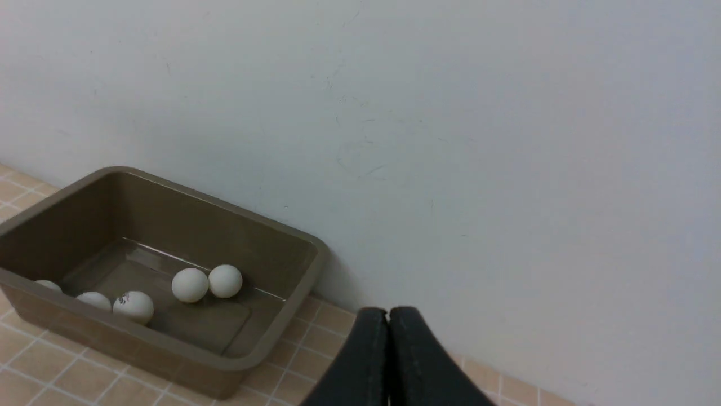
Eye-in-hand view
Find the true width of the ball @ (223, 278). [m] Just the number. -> 0.039
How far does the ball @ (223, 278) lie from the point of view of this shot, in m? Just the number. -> 0.610
